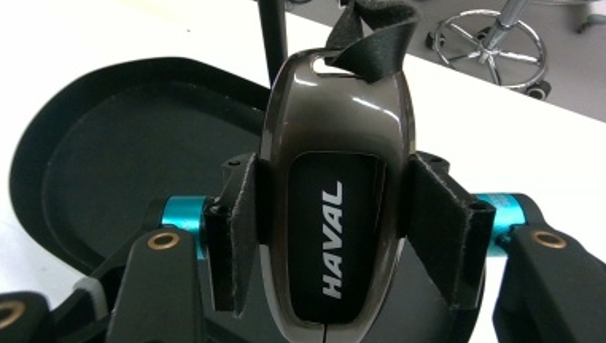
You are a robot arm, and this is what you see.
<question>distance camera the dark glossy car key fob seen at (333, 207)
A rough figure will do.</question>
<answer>approximately 8 cm</answer>
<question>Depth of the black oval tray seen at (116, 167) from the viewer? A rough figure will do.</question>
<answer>approximately 24 cm</answer>
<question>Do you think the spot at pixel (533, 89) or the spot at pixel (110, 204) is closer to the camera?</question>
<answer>the spot at pixel (110, 204)</answer>
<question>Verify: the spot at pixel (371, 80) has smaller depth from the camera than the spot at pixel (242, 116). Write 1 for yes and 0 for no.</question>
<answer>1</answer>
